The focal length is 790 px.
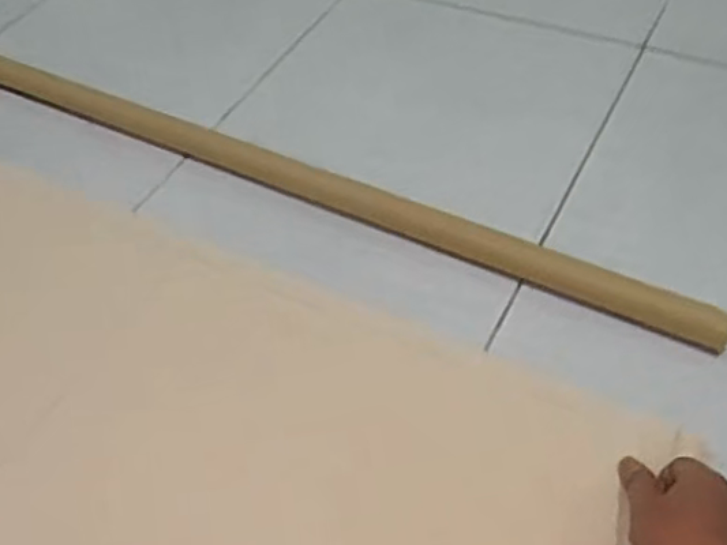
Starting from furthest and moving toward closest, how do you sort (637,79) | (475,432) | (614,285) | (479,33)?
(479,33) → (637,79) → (614,285) → (475,432)

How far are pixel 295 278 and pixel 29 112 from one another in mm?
413

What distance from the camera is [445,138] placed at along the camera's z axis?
941mm

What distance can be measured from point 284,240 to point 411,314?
0.478 feet

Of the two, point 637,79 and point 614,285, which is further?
point 637,79

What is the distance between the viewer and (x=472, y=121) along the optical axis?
959 mm

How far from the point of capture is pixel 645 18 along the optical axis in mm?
1081

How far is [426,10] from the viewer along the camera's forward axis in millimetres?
1098

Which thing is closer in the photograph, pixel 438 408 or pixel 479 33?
pixel 438 408

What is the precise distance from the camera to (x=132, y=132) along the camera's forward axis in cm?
89.0

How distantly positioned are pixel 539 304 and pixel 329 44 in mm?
486

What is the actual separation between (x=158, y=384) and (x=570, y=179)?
490 millimetres

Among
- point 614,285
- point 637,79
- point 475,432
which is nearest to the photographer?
point 475,432

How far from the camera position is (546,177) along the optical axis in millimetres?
880

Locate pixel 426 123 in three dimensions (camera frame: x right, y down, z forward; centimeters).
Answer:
(7.3, -17.7, 96.9)

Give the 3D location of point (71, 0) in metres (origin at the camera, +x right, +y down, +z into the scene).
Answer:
(-0.399, -0.370, 1.073)

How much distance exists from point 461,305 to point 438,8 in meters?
0.531

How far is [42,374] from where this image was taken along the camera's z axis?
636 millimetres

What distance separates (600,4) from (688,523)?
80.3 cm

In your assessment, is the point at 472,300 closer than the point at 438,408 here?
No

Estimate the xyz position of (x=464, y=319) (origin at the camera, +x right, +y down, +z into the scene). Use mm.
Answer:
(90, 43, 727)

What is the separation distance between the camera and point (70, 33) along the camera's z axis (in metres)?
1.012

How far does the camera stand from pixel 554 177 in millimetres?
878
